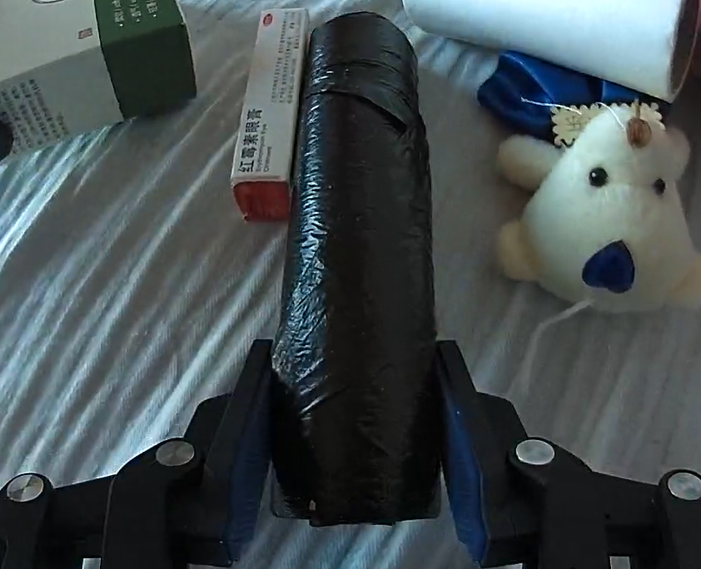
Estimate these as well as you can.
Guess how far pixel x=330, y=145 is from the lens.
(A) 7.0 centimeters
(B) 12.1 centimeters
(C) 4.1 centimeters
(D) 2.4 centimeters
(B)
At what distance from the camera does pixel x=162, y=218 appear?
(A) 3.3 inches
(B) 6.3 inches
(B)
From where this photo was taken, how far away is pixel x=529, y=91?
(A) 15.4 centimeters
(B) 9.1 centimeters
(A)
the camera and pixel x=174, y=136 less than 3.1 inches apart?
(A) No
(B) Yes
(A)
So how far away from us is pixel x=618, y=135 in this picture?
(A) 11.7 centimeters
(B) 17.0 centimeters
(A)
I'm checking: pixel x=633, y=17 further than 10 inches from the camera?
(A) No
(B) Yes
(A)
